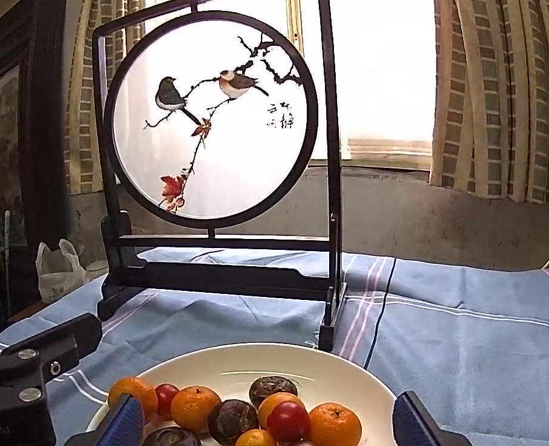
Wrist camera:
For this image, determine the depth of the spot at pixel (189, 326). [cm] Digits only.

46.4

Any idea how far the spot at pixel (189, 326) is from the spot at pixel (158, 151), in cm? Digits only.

24.2

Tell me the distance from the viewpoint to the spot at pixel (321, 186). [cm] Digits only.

115.6

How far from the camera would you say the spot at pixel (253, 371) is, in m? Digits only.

0.338

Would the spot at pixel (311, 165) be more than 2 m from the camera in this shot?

no

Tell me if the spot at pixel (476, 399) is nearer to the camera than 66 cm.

yes

